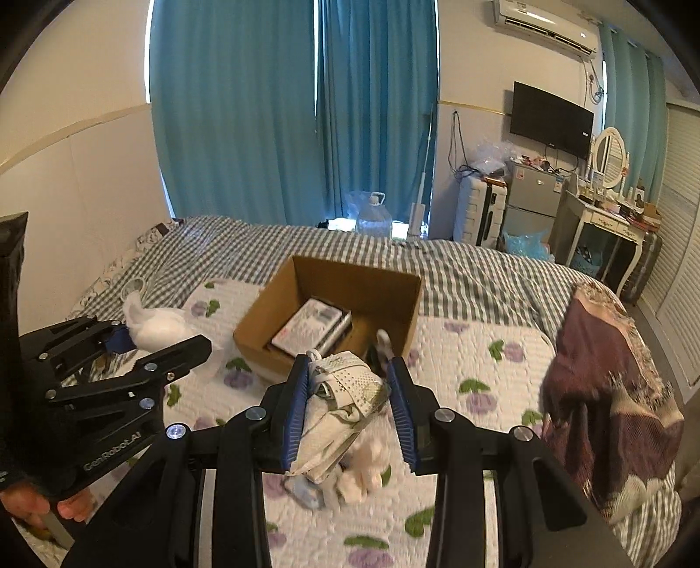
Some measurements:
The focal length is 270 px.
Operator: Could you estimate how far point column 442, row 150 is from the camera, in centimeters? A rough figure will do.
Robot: Point column 442, row 150 sits 178 centimeters from the camera.
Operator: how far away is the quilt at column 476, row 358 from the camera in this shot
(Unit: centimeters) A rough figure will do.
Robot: The quilt at column 476, row 358 lies at roughly 39 centimeters from the camera.
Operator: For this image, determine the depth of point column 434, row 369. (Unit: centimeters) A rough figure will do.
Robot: Relative to the camera, point column 434, row 369 sits at a depth of 39 centimeters.
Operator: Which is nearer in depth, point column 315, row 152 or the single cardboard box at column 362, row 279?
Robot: Of point column 315, row 152 and the single cardboard box at column 362, row 279, nearest the camera position is the single cardboard box at column 362, row 279.
